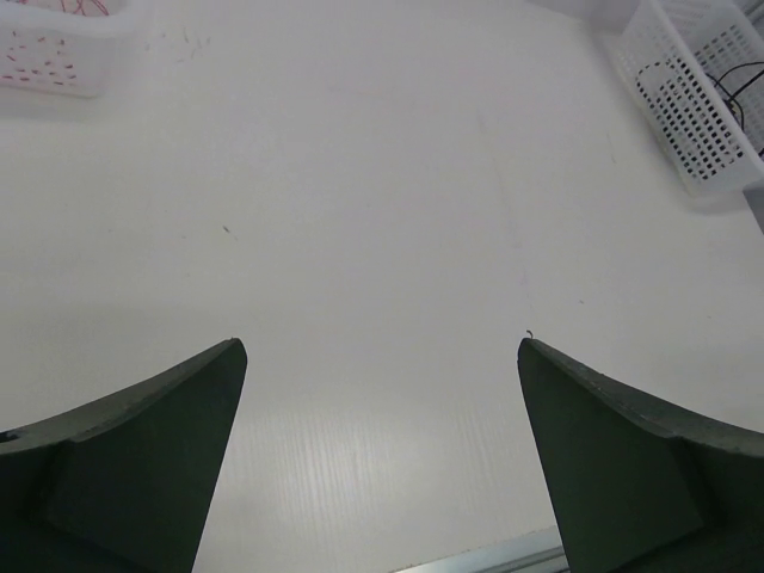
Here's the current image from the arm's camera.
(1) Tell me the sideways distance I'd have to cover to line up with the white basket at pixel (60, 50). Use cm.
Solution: 21.5 cm to the left.
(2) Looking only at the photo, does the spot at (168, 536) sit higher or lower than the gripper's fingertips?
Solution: Lower.
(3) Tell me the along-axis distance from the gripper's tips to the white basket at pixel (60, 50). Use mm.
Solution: Approximately 239 mm.
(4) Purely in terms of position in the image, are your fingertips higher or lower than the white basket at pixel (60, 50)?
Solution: Lower.
